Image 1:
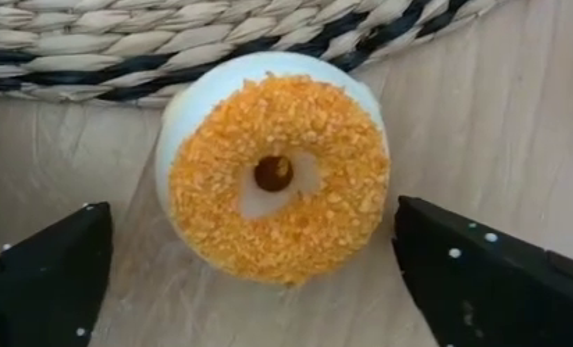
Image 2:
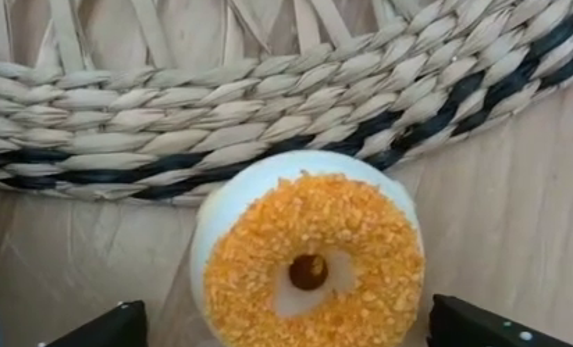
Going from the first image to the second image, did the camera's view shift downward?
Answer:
No.
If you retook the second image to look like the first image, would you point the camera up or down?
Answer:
Down.
